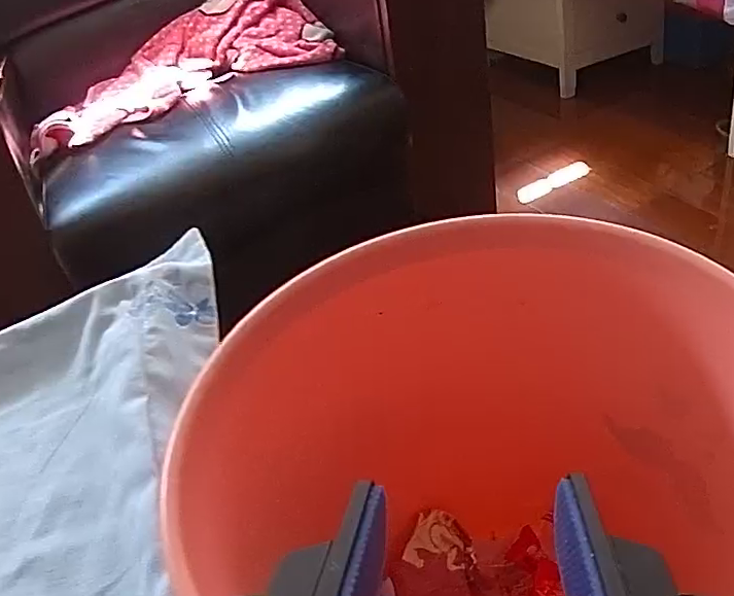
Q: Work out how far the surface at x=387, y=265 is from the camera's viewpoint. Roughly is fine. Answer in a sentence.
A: The range from the camera to the surface at x=387, y=265 is 0.27 meters.
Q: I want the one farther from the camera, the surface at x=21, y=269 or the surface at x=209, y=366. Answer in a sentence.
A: From the camera's viewpoint, the farther of the surface at x=21, y=269 and the surface at x=209, y=366 is the surface at x=21, y=269.
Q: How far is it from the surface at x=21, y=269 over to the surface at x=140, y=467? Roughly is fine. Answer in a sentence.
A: The actual distance between the surface at x=21, y=269 and the surface at x=140, y=467 is close to 0.66 meters.
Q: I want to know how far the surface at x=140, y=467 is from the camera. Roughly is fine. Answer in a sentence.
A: The surface at x=140, y=467 sits 0.23 meters from the camera.
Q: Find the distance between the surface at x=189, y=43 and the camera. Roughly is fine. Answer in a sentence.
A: The camera is separated from the surface at x=189, y=43 by 1.08 meters.
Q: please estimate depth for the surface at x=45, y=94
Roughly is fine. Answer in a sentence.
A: In camera coordinates, the surface at x=45, y=94 has a depth of 1.04 meters.
